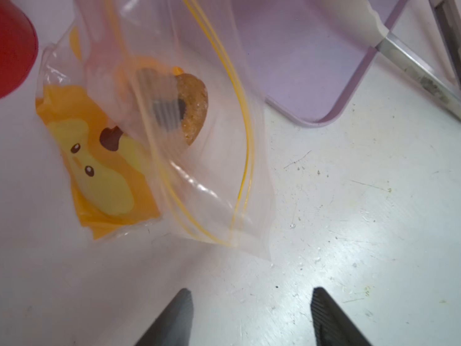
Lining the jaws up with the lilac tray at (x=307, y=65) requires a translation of 6.0 cm right and 9.3 cm up.
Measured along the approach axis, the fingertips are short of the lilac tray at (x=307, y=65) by 19.1 cm.
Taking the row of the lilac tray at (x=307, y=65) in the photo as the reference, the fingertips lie below it.
